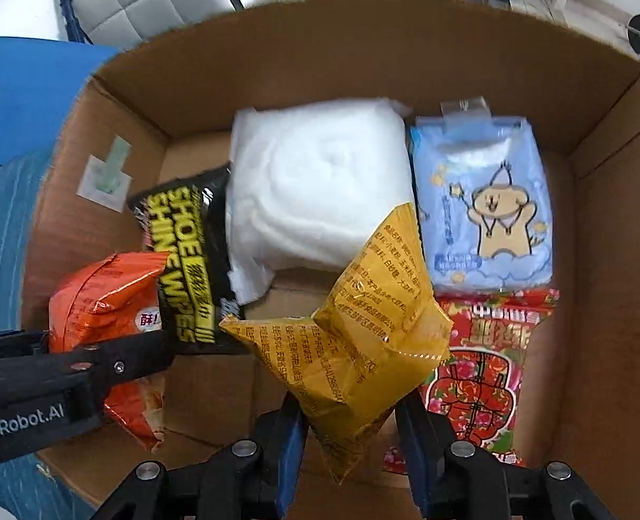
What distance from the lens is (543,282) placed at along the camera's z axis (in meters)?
0.129

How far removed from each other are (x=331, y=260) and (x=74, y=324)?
0.123 metres

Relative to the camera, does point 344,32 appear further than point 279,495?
Yes

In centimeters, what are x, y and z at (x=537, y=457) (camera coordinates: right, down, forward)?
(13.4, 12.0, 14.1)

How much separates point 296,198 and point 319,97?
78 mm

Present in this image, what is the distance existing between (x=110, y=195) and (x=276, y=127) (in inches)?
5.30

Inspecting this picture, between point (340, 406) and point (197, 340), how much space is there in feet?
0.477

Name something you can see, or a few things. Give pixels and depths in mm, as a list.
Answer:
- red packet (487, 365): 133 mm
- light-blue tissue pack (487, 197): 145 mm
- yellow snack bag (354, 356): 88 mm
- white soft pack (318, 187): 154 mm

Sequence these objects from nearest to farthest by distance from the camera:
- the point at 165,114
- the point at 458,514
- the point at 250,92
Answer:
the point at 458,514, the point at 250,92, the point at 165,114

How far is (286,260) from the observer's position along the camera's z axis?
0.166 meters

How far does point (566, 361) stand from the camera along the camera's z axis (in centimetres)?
14.9

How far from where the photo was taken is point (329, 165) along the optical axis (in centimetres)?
15.5

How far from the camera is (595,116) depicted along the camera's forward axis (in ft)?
0.406

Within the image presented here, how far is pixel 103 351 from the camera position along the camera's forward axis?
96 mm

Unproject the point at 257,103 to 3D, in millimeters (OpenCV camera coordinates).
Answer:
(-43, -105, 198)

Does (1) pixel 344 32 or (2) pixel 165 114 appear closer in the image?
(1) pixel 344 32

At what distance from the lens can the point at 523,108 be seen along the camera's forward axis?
147 millimetres

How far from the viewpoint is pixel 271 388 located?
7.47 inches
